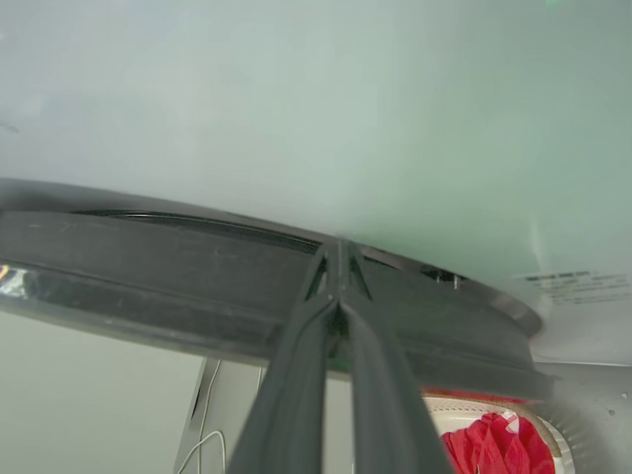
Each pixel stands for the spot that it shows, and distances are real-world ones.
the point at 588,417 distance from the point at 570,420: 26mm.
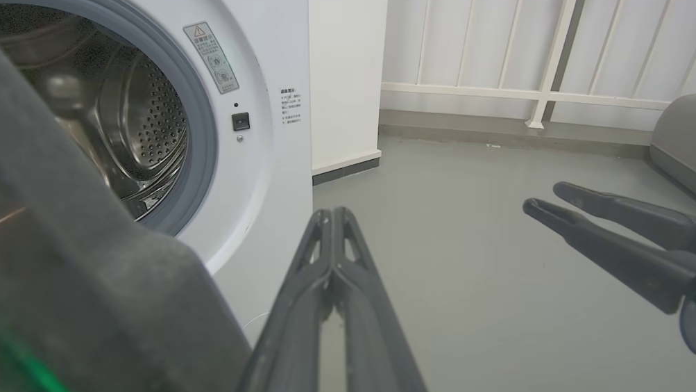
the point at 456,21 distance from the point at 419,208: 1097mm.
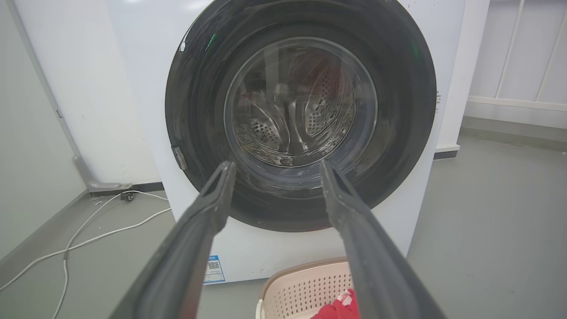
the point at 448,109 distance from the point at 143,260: 1480mm.
